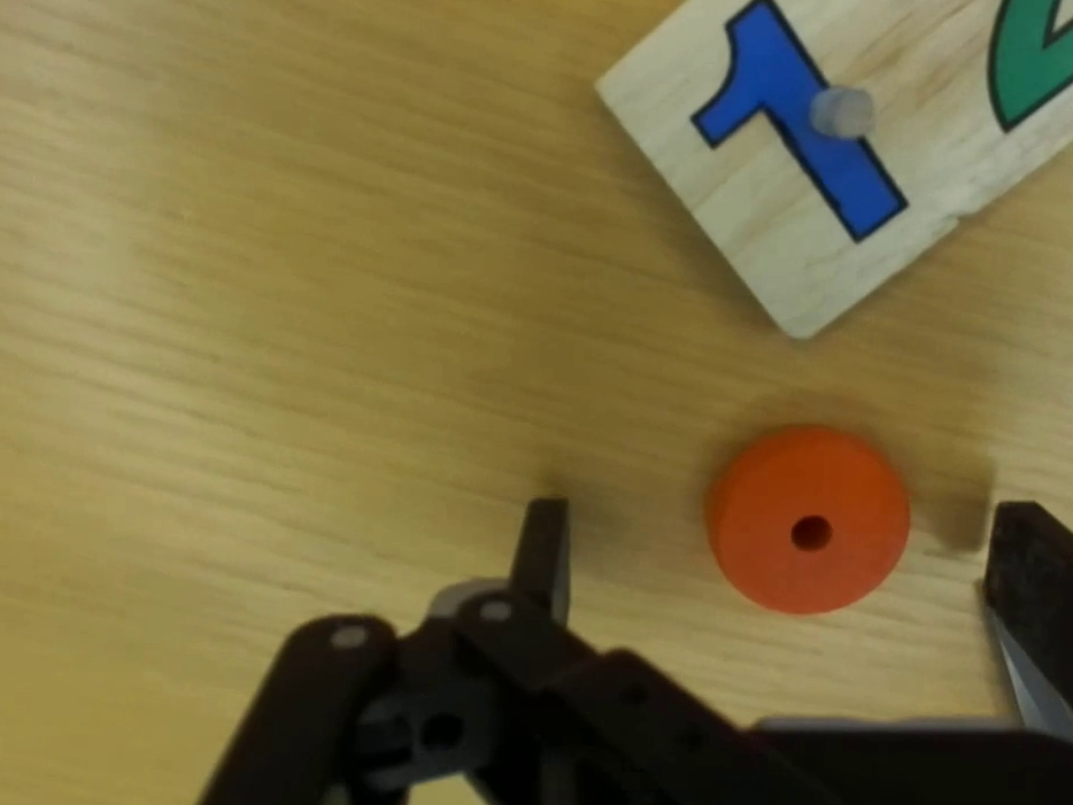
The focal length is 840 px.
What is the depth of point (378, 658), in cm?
10.5
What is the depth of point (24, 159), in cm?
13.9
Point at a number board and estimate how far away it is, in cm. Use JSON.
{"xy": [926, 133], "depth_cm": 12.9}
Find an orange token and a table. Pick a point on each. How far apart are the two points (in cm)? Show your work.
Orange token: pixel (808, 494), depth ≈ 15.3 cm
Table: pixel (231, 346), depth ≈ 15.0 cm
Gap in the image plane ≈ 10.7 cm
Depth gap = 15.3 − 15.0 = 0.3 cm
Straight-line distance = √(gap in the image plane² + depth gap²) = √(10.7² + 0.3²) = 10.7 cm
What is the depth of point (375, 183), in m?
0.141
